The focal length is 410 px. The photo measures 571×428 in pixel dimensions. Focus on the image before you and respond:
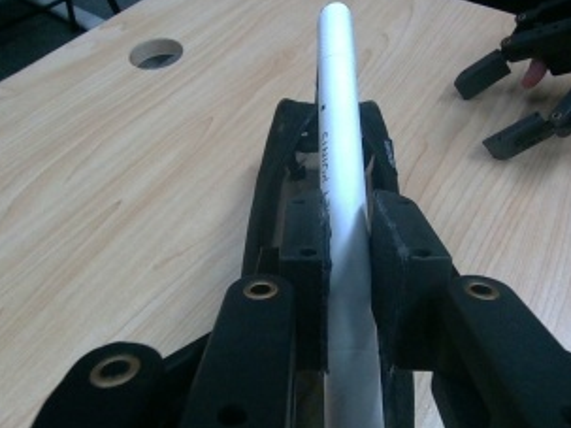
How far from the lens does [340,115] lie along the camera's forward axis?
4.73 inches

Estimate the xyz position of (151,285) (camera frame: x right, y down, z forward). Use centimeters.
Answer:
(-7.9, 4.2, 24.7)

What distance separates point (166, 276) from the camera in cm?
25.0

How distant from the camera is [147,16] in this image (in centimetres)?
42.6

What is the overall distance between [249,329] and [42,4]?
1.907 meters

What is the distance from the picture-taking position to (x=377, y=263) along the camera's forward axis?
0.091 m

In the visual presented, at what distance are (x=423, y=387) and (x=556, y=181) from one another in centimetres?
18.0

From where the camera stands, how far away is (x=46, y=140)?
0.325 m

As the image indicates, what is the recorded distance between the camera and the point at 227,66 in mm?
370

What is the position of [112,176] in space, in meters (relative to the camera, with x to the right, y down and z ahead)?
(-0.123, -0.027, 0.300)

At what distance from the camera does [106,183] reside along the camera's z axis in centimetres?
29.5

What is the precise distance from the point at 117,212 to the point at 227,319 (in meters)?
0.239

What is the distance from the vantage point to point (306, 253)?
0.260ft

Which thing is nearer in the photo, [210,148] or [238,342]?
[238,342]

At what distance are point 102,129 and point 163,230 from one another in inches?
4.63

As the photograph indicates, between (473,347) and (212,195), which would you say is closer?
(473,347)

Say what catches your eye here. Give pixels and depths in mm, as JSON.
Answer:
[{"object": "white pen-like tube", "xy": [338, 129], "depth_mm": 117}, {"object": "long black case", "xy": [274, 176], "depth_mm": 200}]

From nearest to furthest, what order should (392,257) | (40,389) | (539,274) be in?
(392,257) < (40,389) < (539,274)
